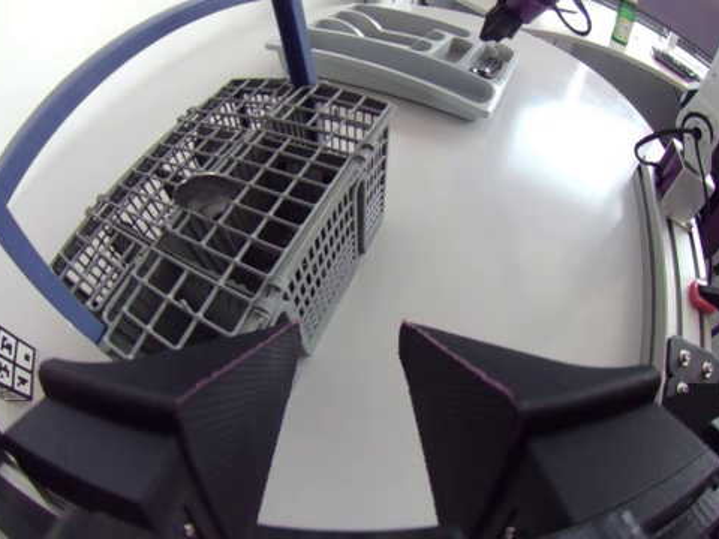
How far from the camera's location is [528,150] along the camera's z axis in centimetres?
36.8

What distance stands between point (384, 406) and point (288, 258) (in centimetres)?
13.5

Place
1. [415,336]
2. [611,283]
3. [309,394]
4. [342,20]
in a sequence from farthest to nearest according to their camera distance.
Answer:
[342,20] > [611,283] > [309,394] > [415,336]

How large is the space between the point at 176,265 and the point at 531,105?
51.4cm

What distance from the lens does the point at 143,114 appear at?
1.473 ft

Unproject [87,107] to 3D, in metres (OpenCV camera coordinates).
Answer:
(-0.523, -0.301, 0.440)

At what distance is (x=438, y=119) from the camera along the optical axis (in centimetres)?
39.9

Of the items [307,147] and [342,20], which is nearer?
[307,147]

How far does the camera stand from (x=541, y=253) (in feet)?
0.945

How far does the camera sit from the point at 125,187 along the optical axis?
175mm

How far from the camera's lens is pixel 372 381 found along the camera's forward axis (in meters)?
0.235

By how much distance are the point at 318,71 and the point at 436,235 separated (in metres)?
0.330

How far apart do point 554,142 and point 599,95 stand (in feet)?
0.927

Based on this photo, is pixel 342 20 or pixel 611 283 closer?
pixel 611 283

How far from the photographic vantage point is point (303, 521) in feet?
0.591

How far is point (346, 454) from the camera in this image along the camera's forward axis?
0.207 metres

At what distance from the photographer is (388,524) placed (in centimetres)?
17.9

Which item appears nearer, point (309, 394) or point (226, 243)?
point (226, 243)

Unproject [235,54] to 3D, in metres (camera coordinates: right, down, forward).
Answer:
(-0.248, -0.428, 0.550)

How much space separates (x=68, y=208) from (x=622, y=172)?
0.774 meters

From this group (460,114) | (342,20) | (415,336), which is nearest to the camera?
(415,336)

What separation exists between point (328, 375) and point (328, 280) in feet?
0.236

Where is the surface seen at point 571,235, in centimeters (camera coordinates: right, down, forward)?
(21.7, -3.1, 29.8)
